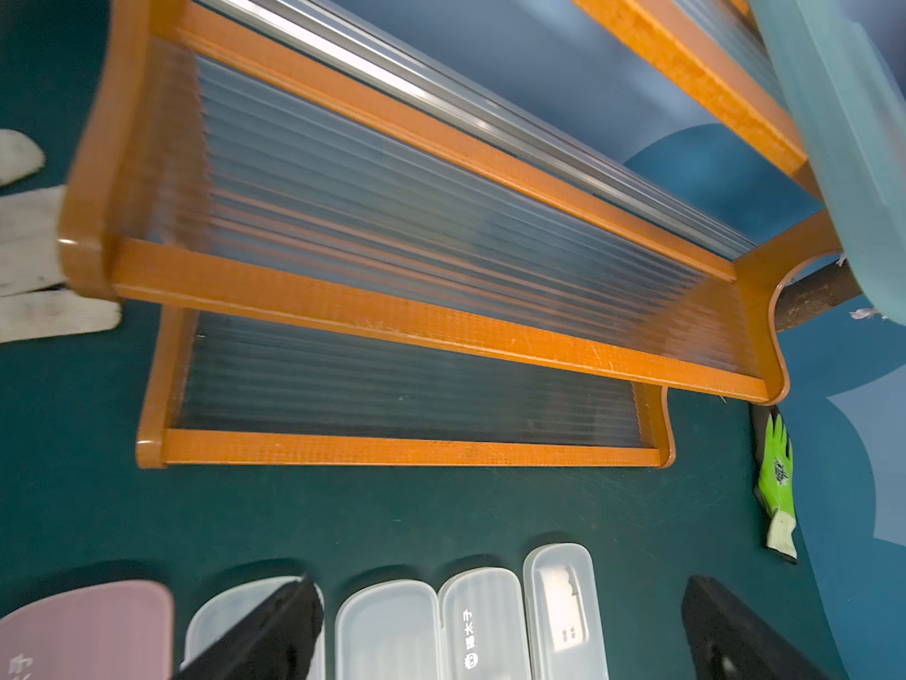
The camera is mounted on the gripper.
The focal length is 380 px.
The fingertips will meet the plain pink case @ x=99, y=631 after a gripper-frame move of 216 mm left, 119 mm down and 60 mm forward.
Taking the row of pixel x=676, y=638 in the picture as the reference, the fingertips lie above it.
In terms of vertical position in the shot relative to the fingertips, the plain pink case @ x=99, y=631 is further down.
